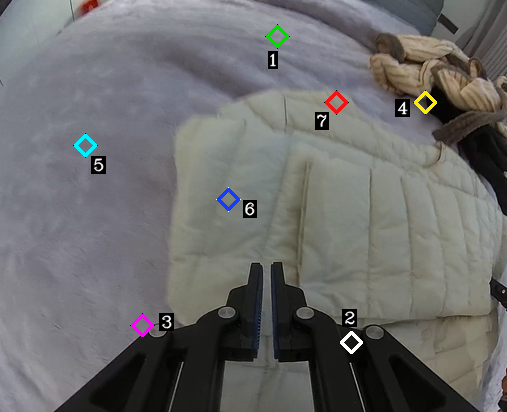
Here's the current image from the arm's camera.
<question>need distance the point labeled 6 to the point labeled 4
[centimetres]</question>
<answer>Estimated: 49.1 cm.</answer>
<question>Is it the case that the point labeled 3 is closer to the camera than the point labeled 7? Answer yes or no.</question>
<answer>Yes</answer>
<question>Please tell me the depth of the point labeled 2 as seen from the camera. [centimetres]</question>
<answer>6.0 cm.</answer>
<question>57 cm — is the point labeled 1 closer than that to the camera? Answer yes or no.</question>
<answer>Yes</answer>
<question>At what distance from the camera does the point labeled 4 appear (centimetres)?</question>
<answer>Somewhere near 34.2 cm.</answer>
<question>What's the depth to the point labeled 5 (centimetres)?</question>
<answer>The point labeled 5 sits about 18.7 cm away.</answer>
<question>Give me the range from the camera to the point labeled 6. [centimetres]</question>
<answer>I'd estimate 15.8 cm.</answer>
